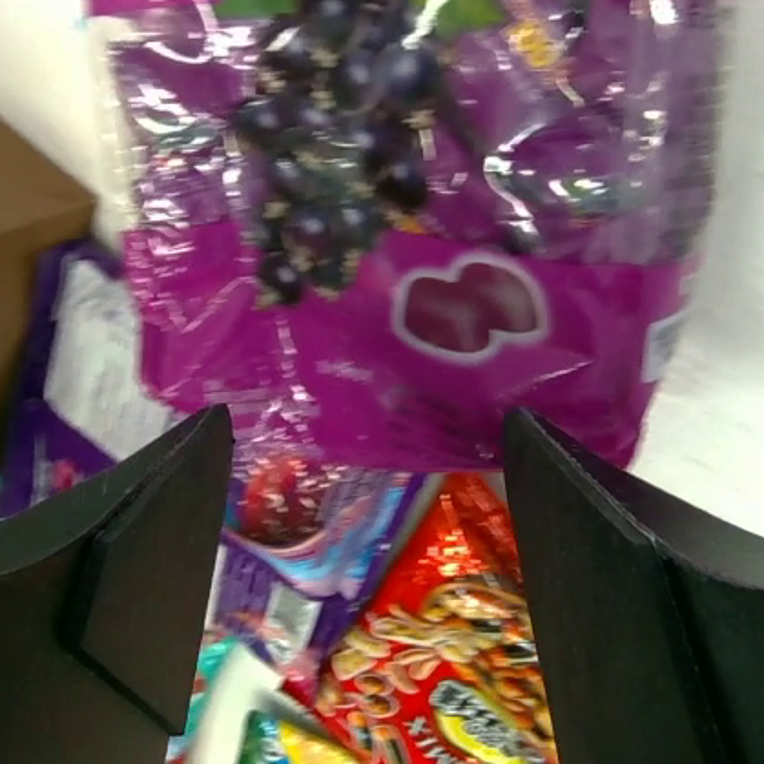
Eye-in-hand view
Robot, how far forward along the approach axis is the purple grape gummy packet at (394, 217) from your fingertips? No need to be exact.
Approximately 3 cm.
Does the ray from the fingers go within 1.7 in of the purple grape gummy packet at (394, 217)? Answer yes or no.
yes
